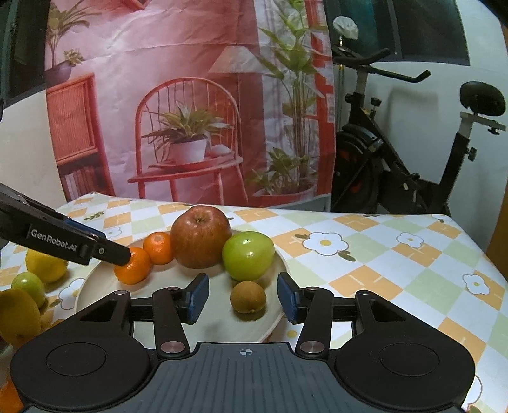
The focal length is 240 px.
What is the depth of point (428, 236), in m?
0.262
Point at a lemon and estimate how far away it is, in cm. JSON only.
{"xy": [50, 268], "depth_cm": 21.1}
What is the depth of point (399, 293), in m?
0.182
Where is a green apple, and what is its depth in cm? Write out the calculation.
Pixel: (249, 251)
Edges: (222, 258), (274, 254)
Span in the image = sqrt((274 - 222)^2 + (258 - 254)^2) = 52 px
Actual span: about 4.7 cm
Depth = focal length * actual span / span in the image = 240 * 4.7 / 52 = 21.7 cm
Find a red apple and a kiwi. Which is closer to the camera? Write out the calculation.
Red apple: pixel (200, 233), depth: about 22.0 cm
Kiwi: pixel (247, 297), depth: about 17.7 cm
Comparison: 17.7 < 22.0
Closer: kiwi
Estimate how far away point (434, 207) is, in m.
0.731
